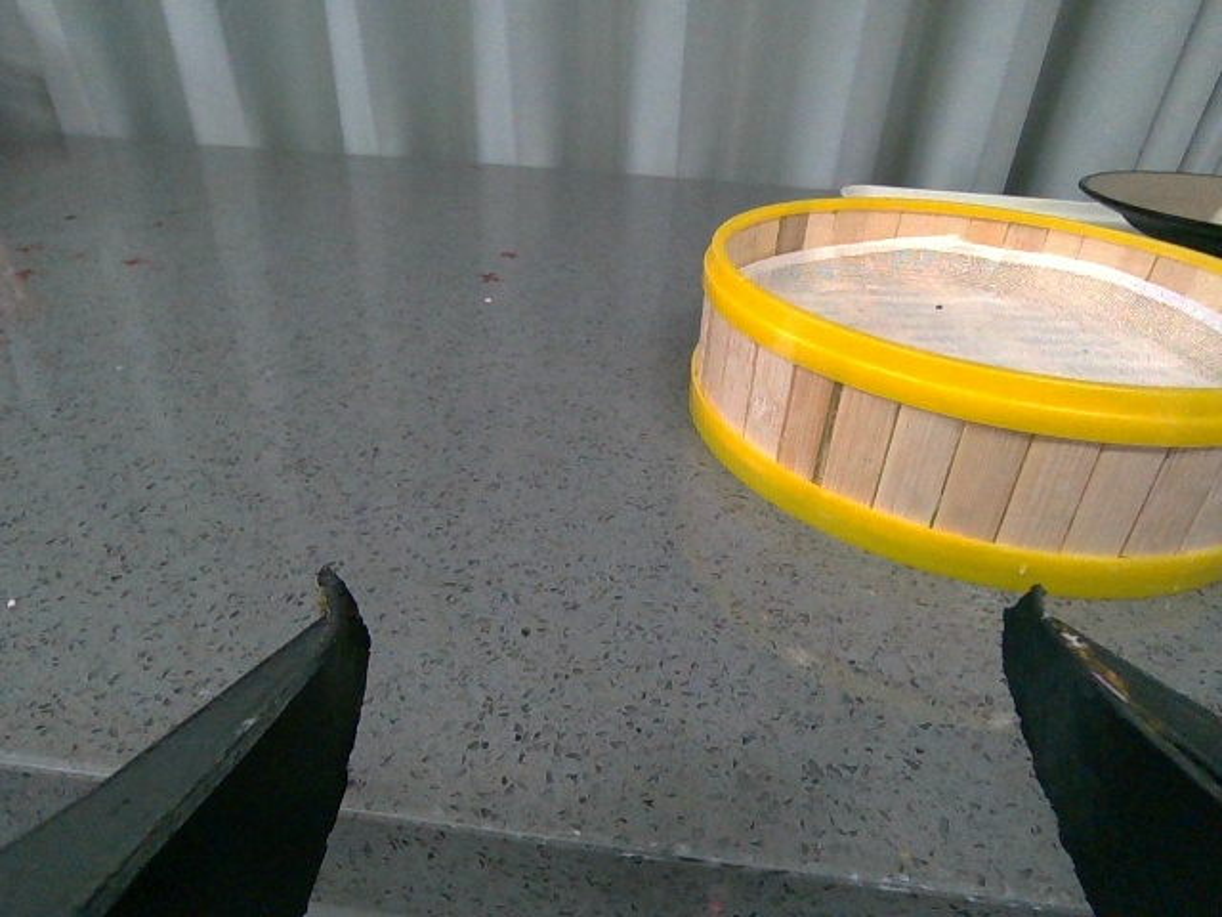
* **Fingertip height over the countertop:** 2.9 inches
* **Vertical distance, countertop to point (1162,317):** 1.5 inches
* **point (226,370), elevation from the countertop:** 0.0 inches
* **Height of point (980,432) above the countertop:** 1.9 inches
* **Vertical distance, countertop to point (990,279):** 1.4 inches
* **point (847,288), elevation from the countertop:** 1.2 inches
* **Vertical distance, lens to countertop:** 5.7 inches
